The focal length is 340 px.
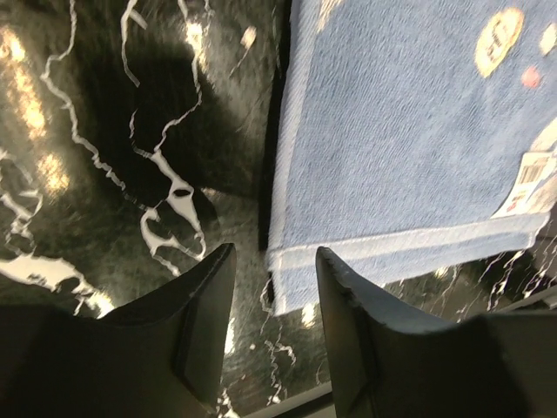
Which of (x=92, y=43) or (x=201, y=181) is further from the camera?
(x=201, y=181)

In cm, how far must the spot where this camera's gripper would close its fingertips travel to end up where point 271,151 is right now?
4.6

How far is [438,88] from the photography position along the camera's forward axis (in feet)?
0.529

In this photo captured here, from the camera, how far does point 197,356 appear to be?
86 millimetres

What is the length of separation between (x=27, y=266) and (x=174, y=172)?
0.068 m

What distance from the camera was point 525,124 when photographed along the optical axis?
0.203m

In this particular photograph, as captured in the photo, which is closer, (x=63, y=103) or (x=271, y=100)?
(x=63, y=103)

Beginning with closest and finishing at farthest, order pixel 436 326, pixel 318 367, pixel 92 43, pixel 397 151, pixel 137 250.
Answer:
1. pixel 436 326
2. pixel 92 43
3. pixel 137 250
4. pixel 397 151
5. pixel 318 367

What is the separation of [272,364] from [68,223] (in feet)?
0.542

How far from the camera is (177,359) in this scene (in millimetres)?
69

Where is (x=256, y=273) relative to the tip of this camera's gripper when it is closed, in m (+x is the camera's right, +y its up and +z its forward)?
(-0.011, -0.014, 0.035)

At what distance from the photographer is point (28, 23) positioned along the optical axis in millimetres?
97

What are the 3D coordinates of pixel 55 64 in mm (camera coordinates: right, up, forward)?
(-69, 46, 103)

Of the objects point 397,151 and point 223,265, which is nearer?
point 223,265

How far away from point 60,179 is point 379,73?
0.432 feet

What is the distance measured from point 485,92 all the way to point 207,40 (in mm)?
147

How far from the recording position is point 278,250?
0.179 metres

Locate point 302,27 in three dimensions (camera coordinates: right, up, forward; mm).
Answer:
(8, 67, 123)

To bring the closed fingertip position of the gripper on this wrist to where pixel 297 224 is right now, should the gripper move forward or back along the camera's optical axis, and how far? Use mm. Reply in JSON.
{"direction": "forward", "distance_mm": 27}

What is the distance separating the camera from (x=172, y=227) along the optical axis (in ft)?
0.488

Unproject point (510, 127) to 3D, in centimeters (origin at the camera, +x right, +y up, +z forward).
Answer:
(13.7, 5.0, 20.0)

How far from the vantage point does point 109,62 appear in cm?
10.9

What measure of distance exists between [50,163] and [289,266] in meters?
0.120

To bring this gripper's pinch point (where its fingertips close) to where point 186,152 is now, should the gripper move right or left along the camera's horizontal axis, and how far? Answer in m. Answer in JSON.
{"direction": "left", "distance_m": 0.035}

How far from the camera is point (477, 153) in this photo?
0.661 ft

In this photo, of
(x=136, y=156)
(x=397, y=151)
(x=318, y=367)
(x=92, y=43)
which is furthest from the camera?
(x=318, y=367)

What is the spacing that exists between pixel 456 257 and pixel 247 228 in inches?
6.72
